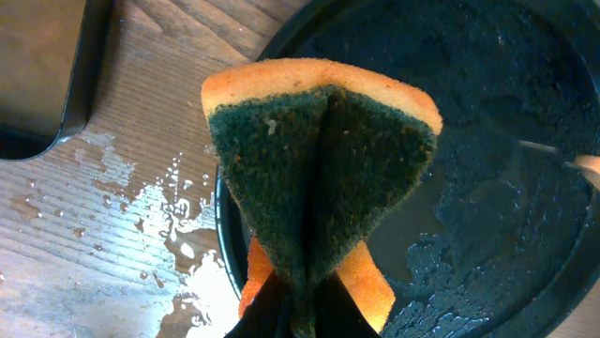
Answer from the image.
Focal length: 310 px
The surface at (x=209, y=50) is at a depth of 0.21 m.
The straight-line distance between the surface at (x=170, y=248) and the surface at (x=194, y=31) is 0.16 m.
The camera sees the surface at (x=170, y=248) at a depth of 0.23 m.
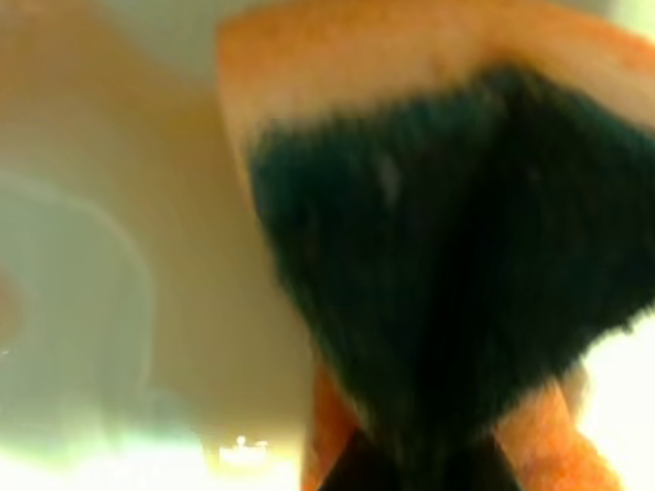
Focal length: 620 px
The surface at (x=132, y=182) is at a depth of 0.09 m.
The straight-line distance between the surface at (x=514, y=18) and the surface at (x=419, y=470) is 0.06 m.
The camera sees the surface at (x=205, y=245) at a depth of 0.10 m.
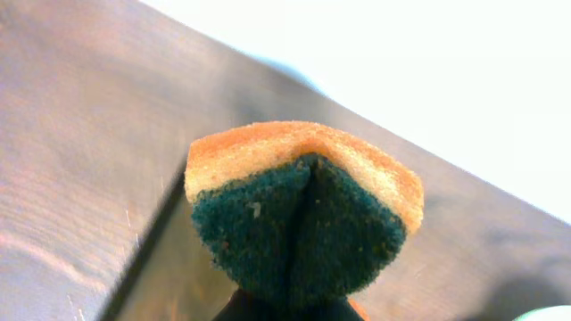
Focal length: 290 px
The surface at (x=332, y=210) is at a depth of 0.07 m.
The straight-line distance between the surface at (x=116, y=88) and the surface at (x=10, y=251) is 0.20 m.
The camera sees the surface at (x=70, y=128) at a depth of 0.33 m.
